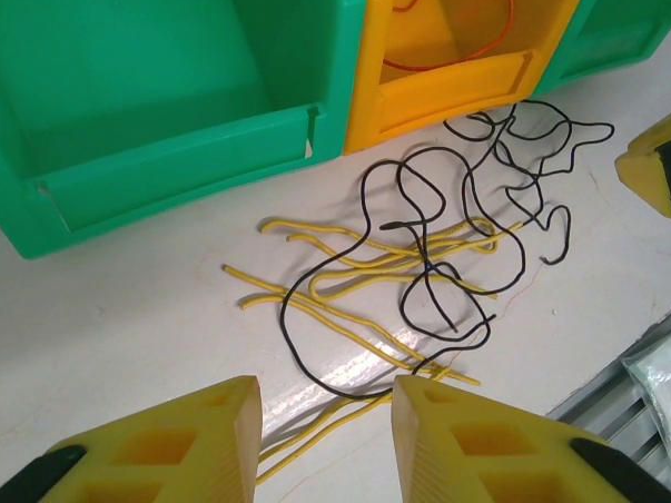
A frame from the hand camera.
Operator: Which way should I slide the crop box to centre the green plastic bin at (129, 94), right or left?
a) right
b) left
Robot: b
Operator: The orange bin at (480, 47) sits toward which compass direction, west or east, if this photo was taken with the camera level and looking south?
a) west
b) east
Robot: a
